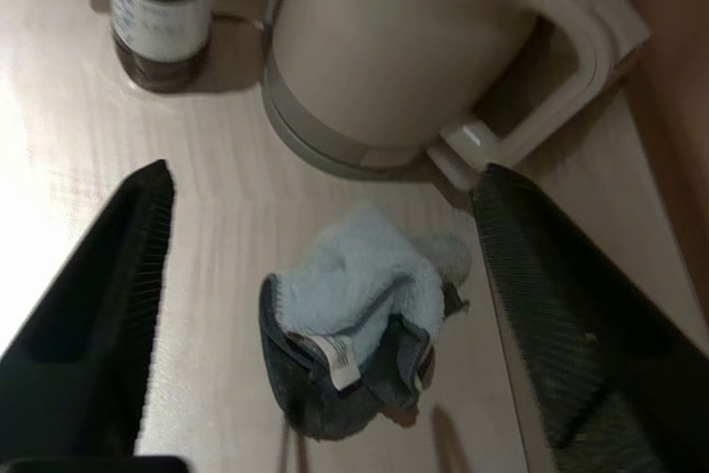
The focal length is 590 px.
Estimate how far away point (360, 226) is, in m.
0.322
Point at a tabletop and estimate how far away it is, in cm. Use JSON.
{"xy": [208, 176], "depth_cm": 38.8}
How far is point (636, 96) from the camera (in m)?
0.274
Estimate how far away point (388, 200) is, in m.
0.404
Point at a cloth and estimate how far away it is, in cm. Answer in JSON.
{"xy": [354, 303], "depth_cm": 29.0}
